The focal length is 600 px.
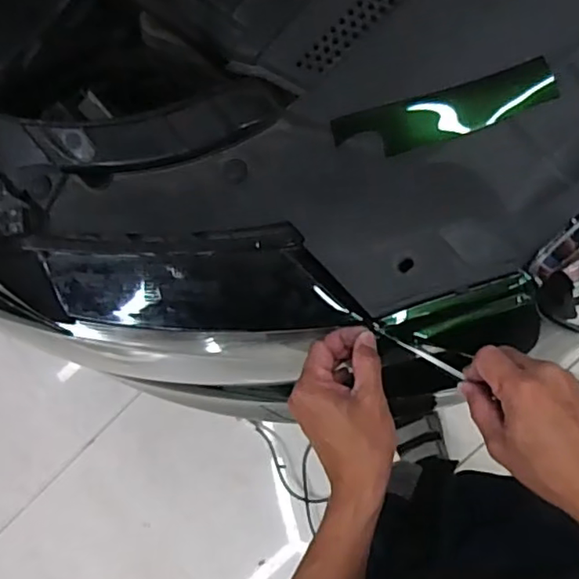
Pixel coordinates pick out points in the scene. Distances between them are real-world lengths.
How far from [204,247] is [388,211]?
151 mm

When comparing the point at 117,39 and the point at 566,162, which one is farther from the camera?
the point at 117,39

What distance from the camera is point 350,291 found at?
0.460 metres

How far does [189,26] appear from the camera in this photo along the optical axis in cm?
48.5

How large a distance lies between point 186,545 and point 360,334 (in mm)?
1229

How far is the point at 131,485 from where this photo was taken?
58.19 inches

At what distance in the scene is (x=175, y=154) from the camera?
49.3 cm

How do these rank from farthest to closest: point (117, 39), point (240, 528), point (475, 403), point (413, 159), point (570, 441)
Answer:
point (240, 528) → point (117, 39) → point (413, 159) → point (475, 403) → point (570, 441)

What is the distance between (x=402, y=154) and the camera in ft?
1.496

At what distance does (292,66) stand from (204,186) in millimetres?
119

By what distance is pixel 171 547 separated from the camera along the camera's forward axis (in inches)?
58.57

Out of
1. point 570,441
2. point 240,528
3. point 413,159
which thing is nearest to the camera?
point 570,441

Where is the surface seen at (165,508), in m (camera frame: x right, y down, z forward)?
(-0.303, 0.535, 1.467)

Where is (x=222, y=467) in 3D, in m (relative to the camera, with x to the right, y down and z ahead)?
(-0.154, 0.406, 1.366)

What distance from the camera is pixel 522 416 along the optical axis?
361mm

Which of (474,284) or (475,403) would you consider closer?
(475,403)

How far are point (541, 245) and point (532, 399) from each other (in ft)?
0.459

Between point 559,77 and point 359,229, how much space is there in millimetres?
182

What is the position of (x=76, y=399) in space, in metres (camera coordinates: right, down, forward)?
(-0.501, 0.258, 1.416)

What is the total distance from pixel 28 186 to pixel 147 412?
960 millimetres

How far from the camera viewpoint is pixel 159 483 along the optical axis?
4.739 ft

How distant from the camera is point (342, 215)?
1.523 feet
